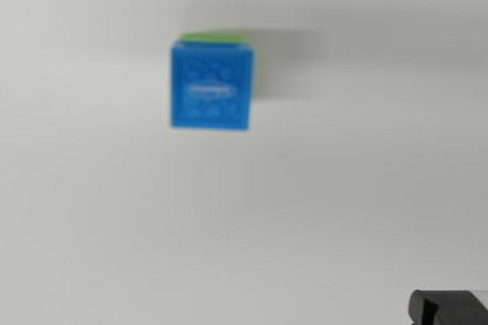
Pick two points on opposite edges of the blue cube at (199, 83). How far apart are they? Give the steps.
Actual size ≈ 5.3 cm
Edge pixels: (171, 82), (251, 86)
Size in pixels = sqrt((251 - 171)^2 + (86 - 82)^2) = 80 px
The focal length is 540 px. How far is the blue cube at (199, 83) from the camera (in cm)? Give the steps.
Distance = focal length * actual size / size in pixels = 540 * 5.3 / 80 = 35.8 cm
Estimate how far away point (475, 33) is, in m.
0.444
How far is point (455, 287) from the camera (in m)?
0.508
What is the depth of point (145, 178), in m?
0.485
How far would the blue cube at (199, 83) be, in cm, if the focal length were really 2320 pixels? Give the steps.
Distance = focal length * actual size / size in pixels = 2320 * 5.3 / 80 = 153.7 cm
